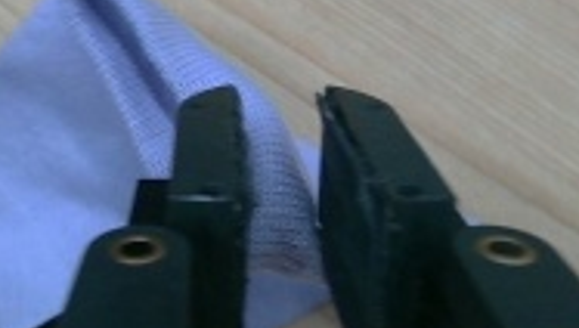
<question>Please determine whether the sock at pixel [1, 181] is closer to the camera than the spot at pixel [435, 227]. (yes/no)</question>
<answer>no</answer>
<question>Which one is closer to the lens, the spot at pixel [178, 205] or the spot at pixel [295, 230], in this image? Answer in a sentence.</question>
<answer>The spot at pixel [178, 205] is the nearer one.</answer>
<question>Camera distance of the spot at pixel [472, 246]? Tell me briefly.</question>
<answer>2.9 inches or so.</answer>
<question>How far into the scene is the spot at pixel [462, 72], counting from the camera? Tell me briefly.</question>
<answer>Approximately 6.4 inches.</answer>
<question>The spot at pixel [509, 7] or the spot at pixel [258, 131]: which one is nearer the camera? Answer in a sentence.</question>
<answer>It looks like the spot at pixel [258, 131] is nearer.</answer>
